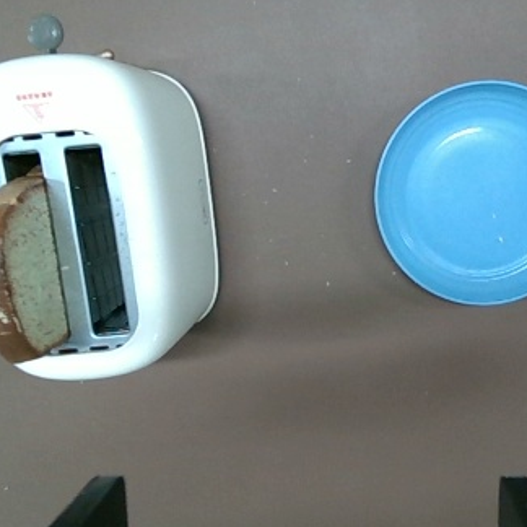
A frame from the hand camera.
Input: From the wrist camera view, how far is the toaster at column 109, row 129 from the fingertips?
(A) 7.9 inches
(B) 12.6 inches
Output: B
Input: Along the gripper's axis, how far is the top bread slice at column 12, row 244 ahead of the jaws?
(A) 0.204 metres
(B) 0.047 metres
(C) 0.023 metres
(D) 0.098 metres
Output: A
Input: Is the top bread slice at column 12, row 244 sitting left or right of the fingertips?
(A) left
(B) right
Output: A
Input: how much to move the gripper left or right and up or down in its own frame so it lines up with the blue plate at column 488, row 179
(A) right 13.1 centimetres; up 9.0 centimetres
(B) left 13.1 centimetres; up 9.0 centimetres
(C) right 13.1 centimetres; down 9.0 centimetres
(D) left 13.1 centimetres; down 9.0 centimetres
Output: A
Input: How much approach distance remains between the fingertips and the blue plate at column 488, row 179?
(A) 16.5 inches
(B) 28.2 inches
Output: A
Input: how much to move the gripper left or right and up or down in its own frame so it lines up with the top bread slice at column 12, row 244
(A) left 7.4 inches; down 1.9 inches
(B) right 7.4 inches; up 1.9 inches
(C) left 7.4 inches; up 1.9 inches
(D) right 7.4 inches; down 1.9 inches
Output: C
